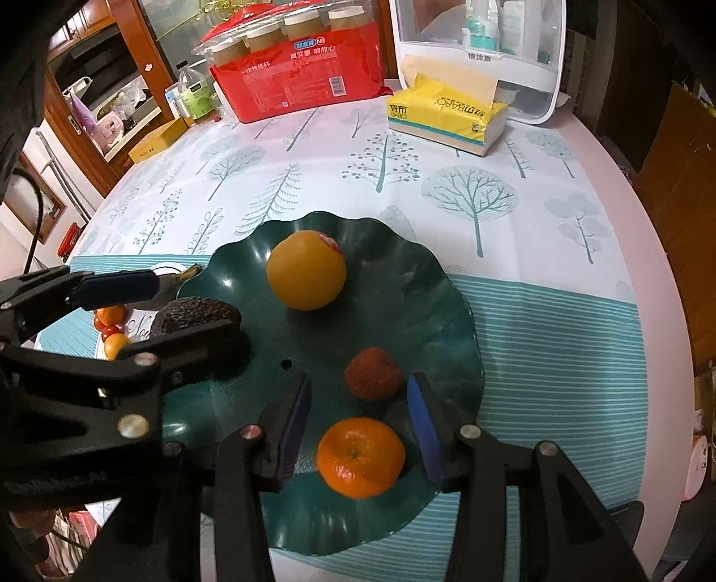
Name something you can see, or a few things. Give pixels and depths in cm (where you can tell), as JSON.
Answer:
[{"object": "mandarin", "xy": [360, 456], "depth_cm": 11.7}, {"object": "dark avocado", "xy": [193, 313], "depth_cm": 15.4}, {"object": "yellow tissue pack", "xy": [442, 117], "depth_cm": 24.5}, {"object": "dark green wavy plate", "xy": [429, 313], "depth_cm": 17.0}, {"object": "white dispenser", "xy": [483, 49]}, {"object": "lychee", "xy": [373, 374], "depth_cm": 14.3}]

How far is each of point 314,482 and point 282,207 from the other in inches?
9.80

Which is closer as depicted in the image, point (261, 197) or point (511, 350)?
point (511, 350)

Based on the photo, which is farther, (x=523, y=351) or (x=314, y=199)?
(x=314, y=199)

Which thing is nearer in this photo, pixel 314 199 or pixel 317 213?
pixel 317 213

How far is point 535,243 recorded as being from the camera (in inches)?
7.87

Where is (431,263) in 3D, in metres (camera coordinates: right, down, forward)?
(0.048, -0.030, 0.175)

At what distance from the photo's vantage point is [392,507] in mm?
117

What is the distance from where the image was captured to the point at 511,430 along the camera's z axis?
0.468 feet

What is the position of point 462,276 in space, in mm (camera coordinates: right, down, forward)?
(79, -24, 197)

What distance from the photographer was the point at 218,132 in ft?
1.397

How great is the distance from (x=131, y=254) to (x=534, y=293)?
0.488 m

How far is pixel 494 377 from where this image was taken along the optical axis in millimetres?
160

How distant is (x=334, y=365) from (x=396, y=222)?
0.134 metres

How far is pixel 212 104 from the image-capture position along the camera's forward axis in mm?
459

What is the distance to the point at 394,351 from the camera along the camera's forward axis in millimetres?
170

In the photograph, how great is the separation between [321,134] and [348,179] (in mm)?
132

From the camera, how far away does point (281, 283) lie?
0.169 metres
